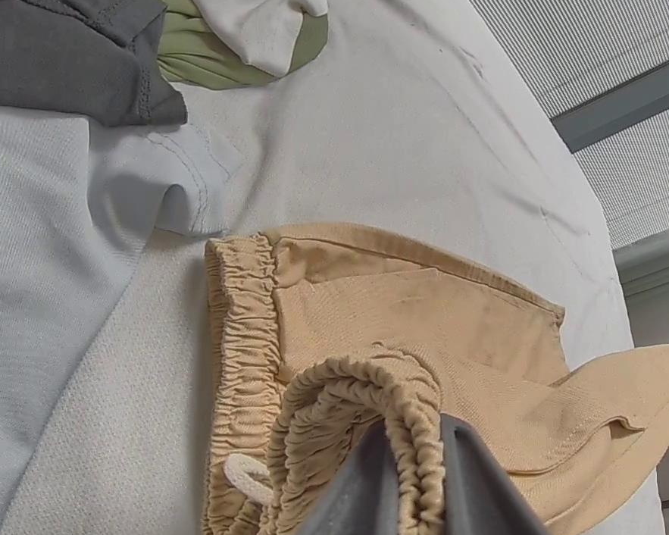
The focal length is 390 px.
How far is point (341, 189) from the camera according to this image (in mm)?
274

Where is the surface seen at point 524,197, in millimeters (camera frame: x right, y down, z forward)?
(294, -106, 555)

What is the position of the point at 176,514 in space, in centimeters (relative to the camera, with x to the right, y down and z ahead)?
(-6.7, 10.1, 14.7)

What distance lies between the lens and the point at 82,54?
5.44 inches

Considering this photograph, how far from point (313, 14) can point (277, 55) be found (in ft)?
0.203

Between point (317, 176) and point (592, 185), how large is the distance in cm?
151.3

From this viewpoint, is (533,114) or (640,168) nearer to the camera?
(533,114)

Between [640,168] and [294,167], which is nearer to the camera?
[294,167]

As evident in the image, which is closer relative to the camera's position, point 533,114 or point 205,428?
point 205,428

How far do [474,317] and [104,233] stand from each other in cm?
28.8

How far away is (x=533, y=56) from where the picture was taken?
3.511ft

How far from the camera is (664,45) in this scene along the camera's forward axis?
88.6cm

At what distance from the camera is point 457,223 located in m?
0.375

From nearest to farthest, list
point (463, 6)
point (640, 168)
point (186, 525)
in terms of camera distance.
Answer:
point (186, 525)
point (463, 6)
point (640, 168)

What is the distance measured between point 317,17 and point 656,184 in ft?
5.340

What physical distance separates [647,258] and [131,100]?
194.4 centimetres

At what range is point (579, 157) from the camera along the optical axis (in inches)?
49.48

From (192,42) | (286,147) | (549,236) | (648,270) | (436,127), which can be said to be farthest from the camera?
(648,270)

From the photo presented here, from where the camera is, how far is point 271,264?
203 millimetres

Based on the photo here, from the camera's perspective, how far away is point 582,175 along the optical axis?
3.983 ft

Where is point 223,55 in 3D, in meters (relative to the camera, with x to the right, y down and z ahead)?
(-0.073, -0.128, 0.222)

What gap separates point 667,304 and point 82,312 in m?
2.251

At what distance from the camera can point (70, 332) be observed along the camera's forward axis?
0.136 meters
